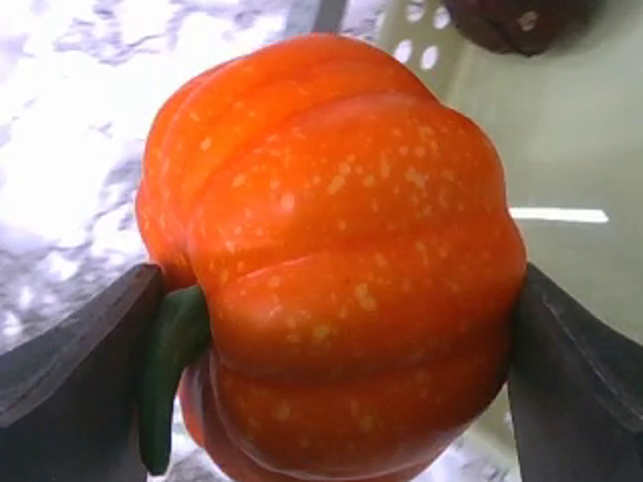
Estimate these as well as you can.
From where the picture was taken, pixel 599,366 is about four inches away.
Measured from the camera, the farther of pixel 202,359 and pixel 134,428 is pixel 202,359.
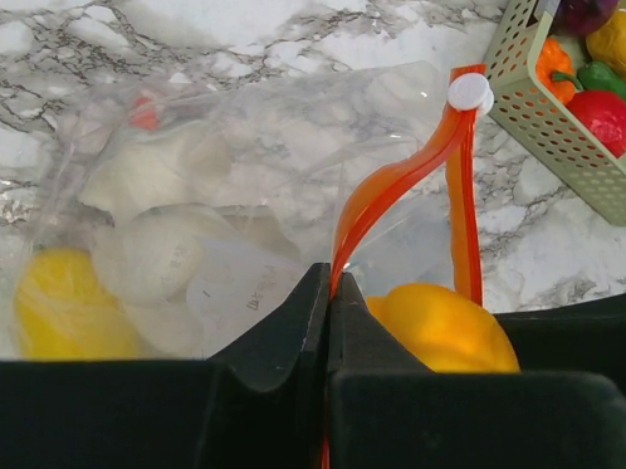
From where the picture was taken, pixel 449,76 is about eighteen inches away.
Measured from the camera, the farther of pixel 284,32 and pixel 57,279 is pixel 284,32.
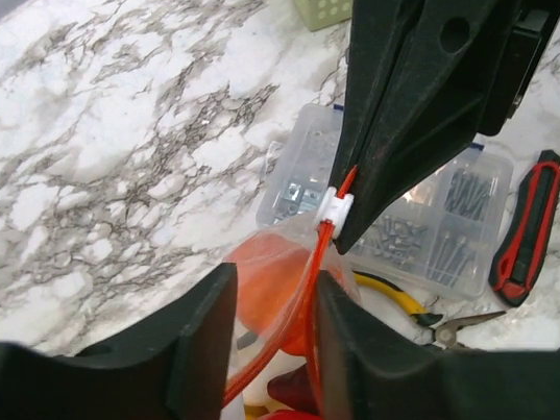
From where the picture was taken, pixel 407,14 is about five inches away.
